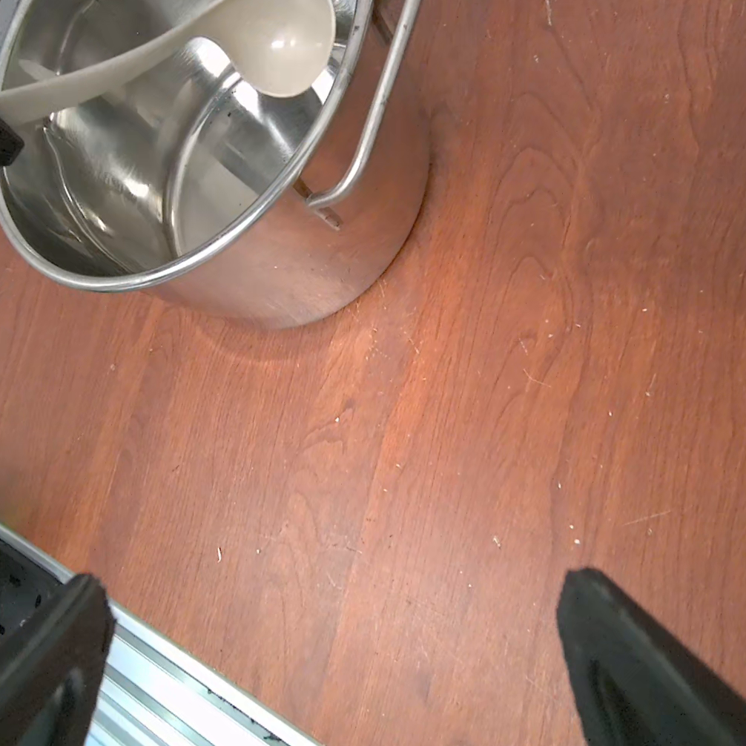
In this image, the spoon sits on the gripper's left.
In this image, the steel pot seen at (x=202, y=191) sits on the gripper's left.
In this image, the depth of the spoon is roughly 11.6 inches.
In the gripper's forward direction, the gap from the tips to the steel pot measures 15.3 inches.
